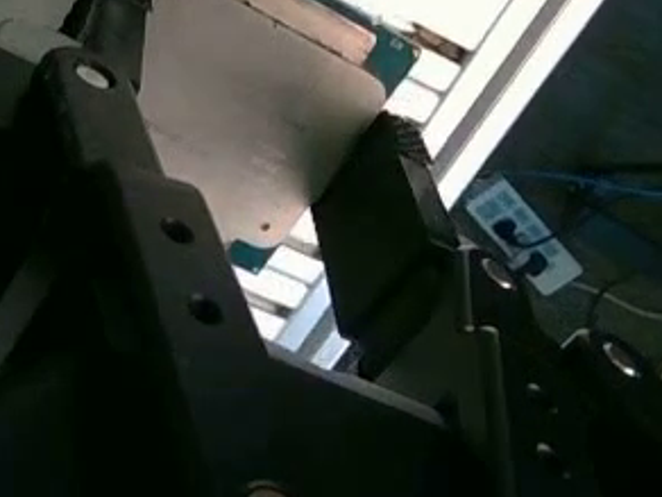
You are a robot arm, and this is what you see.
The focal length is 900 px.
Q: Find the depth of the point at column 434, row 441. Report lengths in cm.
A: It's about 9.6cm away.
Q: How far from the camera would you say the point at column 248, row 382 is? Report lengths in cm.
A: The depth is 7.6cm.
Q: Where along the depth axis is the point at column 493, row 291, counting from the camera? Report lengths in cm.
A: About 12.4cm from the camera.
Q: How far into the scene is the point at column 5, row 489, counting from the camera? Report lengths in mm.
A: It's about 66mm away.
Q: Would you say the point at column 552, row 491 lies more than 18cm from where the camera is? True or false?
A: false
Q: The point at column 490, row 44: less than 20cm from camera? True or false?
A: false
